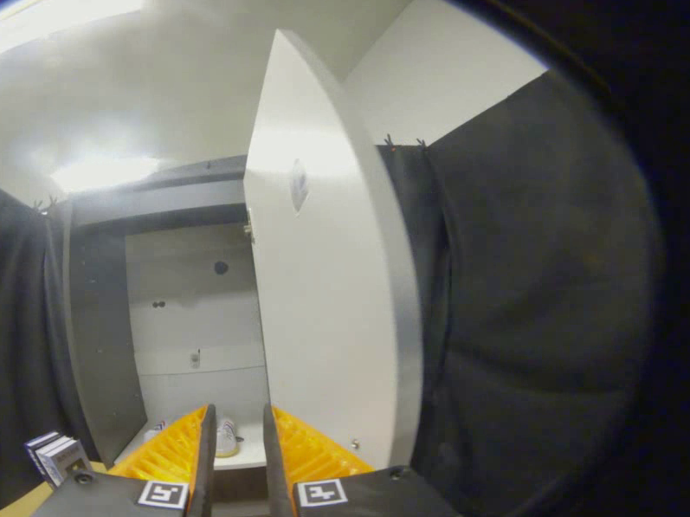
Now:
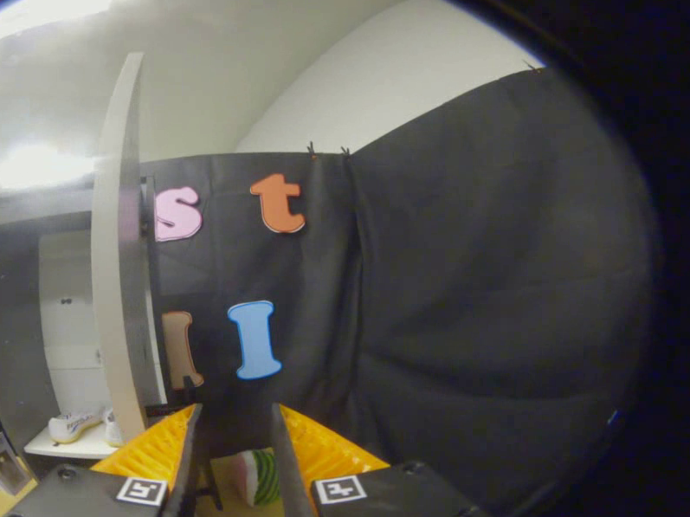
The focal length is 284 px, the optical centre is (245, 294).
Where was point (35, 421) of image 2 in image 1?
[123, 430]
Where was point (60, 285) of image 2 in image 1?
[151, 287]
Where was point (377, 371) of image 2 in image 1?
[465, 368]
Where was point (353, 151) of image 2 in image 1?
[429, 143]
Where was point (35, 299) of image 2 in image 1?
[125, 302]
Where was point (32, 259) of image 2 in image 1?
[121, 261]
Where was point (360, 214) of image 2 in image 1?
[445, 207]
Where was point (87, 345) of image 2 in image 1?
[182, 348]
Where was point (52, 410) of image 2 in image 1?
[141, 418]
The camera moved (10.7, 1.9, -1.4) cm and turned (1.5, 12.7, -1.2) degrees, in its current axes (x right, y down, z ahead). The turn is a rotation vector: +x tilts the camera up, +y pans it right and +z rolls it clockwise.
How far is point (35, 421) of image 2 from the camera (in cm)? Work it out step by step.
Match in image 1: (123, 430)
Lens distortion: too large to triangulate
Depth by eye ≈ 47.1 cm
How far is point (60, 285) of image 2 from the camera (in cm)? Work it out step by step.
Match in image 1: (151, 287)
Lens distortion: too large to triangulate
Depth by eye ≈ 67.1 cm
